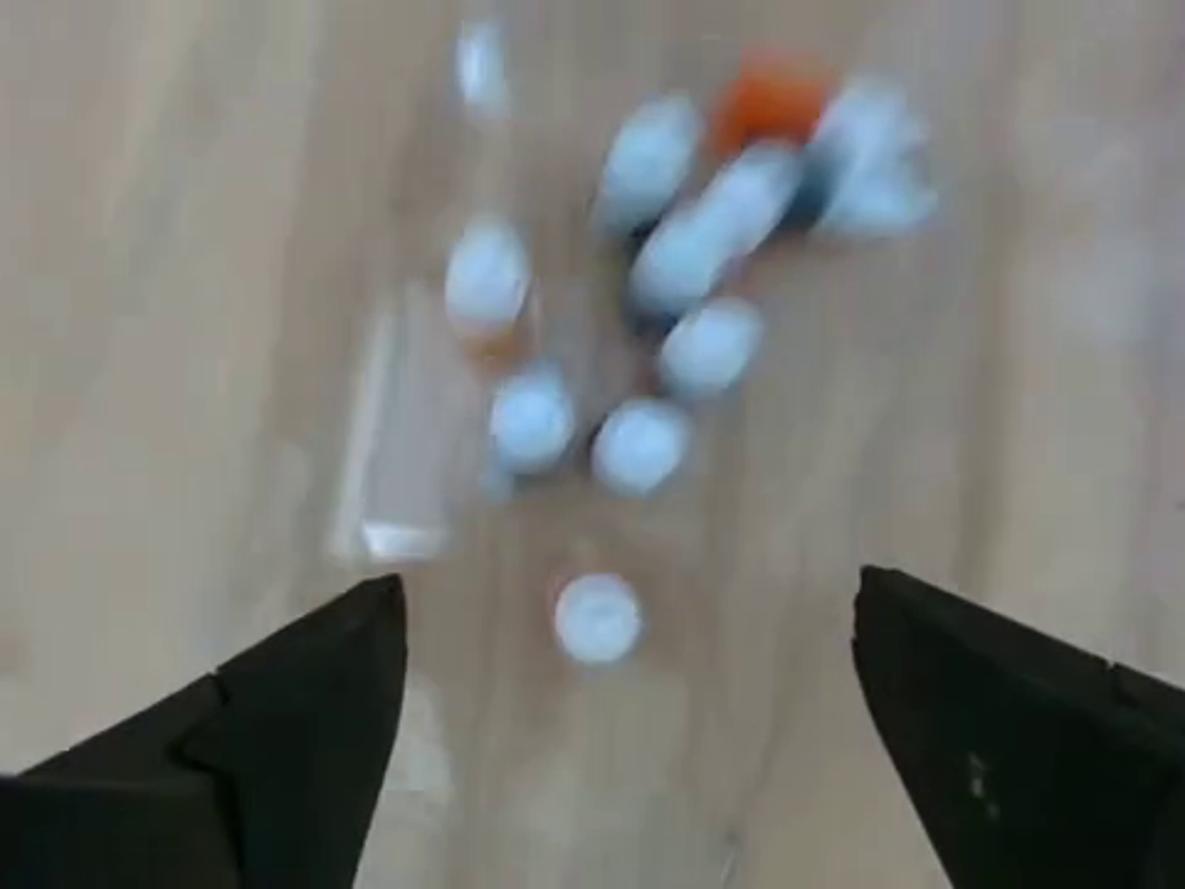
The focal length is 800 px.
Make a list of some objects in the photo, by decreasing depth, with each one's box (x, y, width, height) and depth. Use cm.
- small white plastic piece: [454, 20, 57, 96]; 20.5 cm
- small white plastic piece: [360, 521, 87, 42]; 19.5 cm
- small white-capped vial: [815, 77, 113, 79]; 19.4 cm
- small white plastic piece: [815, 79, 123, 158]; 19.4 cm
- orange cap: [711, 54, 126, 104]; 19.1 cm
- small white plastic piece: [696, 141, 106, 118]; 16.5 cm
- small white plastic piece: [630, 207, 106, 112]; 16.5 cm
- small white plastic piece: [592, 94, 112, 143]; 16.4 cm
- small white plastic piece: [657, 296, 108, 104]; 16.4 cm
- small white plastic piece: [553, 573, 89, 91]; 16.4 cm
- small white plastic piece: [444, 220, 87, 116]; 16.2 cm
- small white plastic piece: [592, 398, 99, 98]; 16.1 cm

